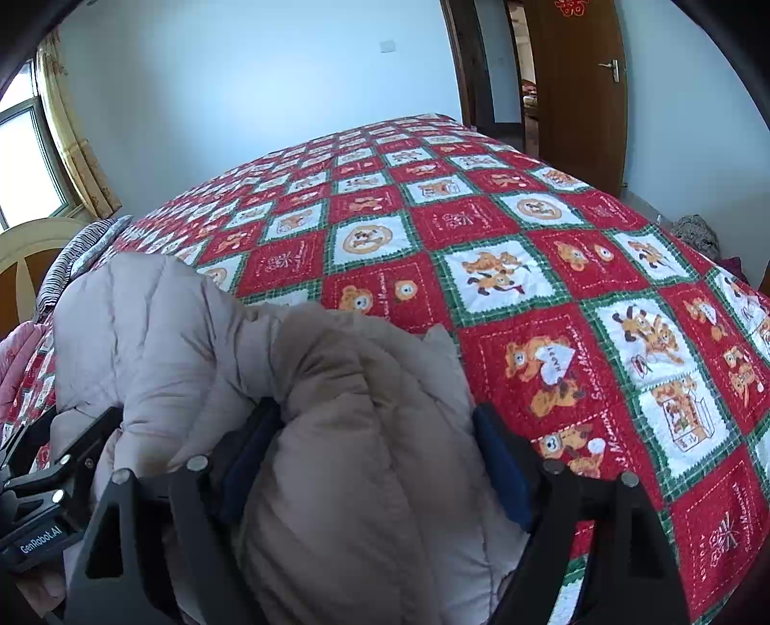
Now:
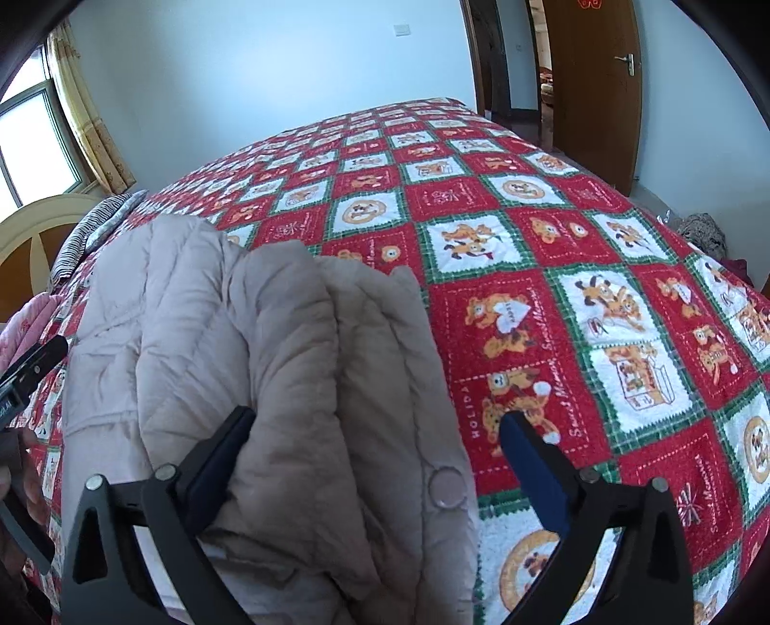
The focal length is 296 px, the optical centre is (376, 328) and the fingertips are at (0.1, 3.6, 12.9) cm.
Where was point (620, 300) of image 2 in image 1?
[657, 331]
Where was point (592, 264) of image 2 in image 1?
[625, 292]
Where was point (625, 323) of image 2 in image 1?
[666, 357]
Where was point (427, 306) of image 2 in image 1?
[460, 356]
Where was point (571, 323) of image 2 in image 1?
[616, 365]
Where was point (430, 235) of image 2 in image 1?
[449, 267]
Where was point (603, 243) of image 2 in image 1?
[629, 267]
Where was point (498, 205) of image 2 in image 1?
[517, 228]
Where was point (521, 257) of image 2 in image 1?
[554, 290]
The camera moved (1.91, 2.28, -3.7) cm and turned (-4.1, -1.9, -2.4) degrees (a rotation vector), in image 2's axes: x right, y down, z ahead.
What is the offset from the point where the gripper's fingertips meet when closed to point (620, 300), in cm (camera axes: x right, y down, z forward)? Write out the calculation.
Match in image 1: (657, 331)
Lens distortion: too large to triangulate
Depth ≈ 17.1 cm
Right of the camera ≈ 19.1 cm
Down from the camera ≈ -2.2 cm
Offset = (right, down, depth) - fingertips = (19.1, -2.2, 17.1) - (0.1, 3.6, 12.9) = (19.0, -5.8, 4.2) cm
Between the fingers? no
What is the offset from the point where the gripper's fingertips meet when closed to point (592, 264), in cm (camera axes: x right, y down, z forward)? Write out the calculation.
Match in image 1: (625, 292)
Lens distortion: too large to triangulate
Depth ≈ 19.8 cm
Right of the camera ≈ 18.4 cm
Down from the camera ≈ -5.5 cm
Offset = (right, down, depth) - fingertips = (18.4, -5.5, 19.8) - (0.1, 3.6, 12.9) = (18.3, -9.1, 6.9) cm
Between the fingers? no
